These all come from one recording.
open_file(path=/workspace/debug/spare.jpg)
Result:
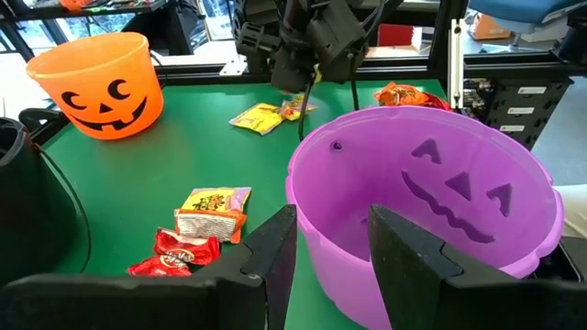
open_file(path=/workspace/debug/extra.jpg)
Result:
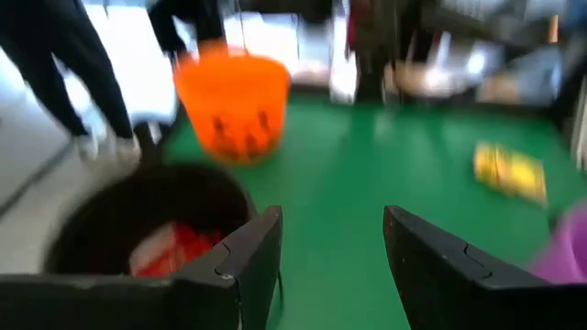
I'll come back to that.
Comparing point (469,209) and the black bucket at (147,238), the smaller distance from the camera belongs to the black bucket at (147,238).
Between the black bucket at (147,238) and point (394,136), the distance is 445 millimeters.
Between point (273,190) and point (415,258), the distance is 393 millimeters.
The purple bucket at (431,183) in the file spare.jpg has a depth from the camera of 303 millimeters.
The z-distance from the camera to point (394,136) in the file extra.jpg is 562 millimeters.
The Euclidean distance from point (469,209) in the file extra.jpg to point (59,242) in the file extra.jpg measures 501 millimeters.
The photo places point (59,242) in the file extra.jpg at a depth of 250 millimeters.
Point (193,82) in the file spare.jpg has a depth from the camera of 647 millimeters.
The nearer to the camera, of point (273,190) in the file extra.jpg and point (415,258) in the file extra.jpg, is point (415,258) in the file extra.jpg.
